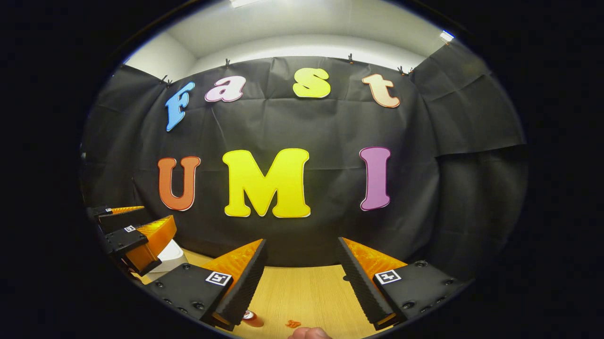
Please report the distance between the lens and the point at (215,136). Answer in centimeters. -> ~59.6cm.
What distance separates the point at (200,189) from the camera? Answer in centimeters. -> ~55.9cm.
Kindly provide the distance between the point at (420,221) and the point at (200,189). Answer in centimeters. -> ~116.5cm.
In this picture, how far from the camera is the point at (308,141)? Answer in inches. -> ~24.1in.
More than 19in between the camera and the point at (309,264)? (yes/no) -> Yes.
